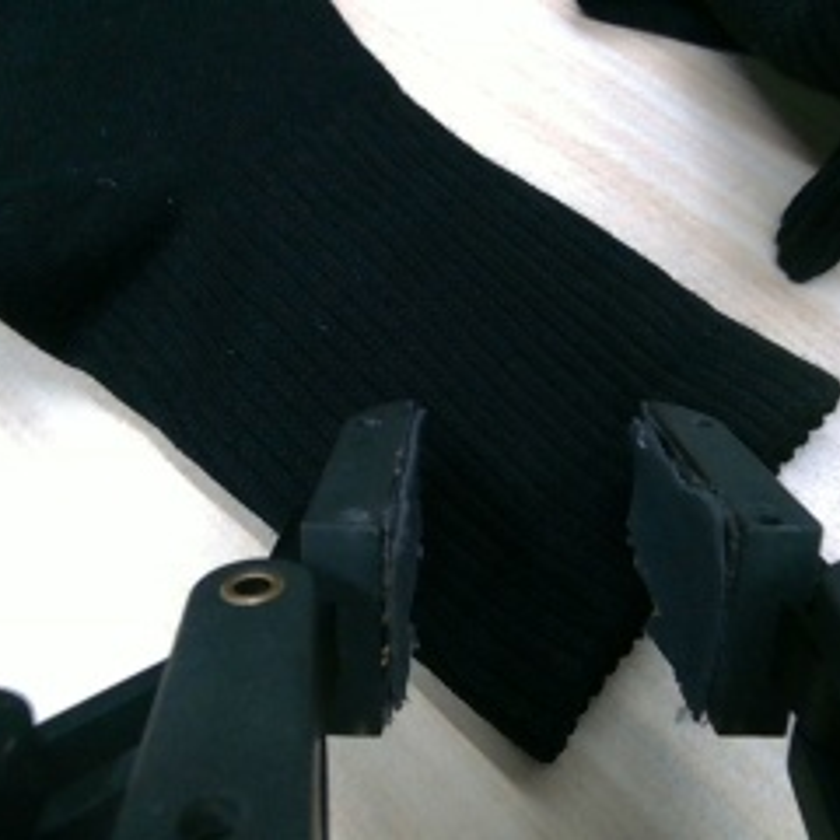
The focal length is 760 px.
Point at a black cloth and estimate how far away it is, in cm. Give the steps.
Location: (211, 218)
Edge pixels: (177, 442), (431, 121)
Apparent size = √((431 − 177)² + (442 − 121)²) = 409 px
Actual size ≈ 7.3 cm
Depth = focal length × actual size ÷ apparent size = 760 × 7.3 ÷ 409 = 13.6 cm
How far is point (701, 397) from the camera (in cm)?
10.5
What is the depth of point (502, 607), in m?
0.095
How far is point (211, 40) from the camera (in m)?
0.149
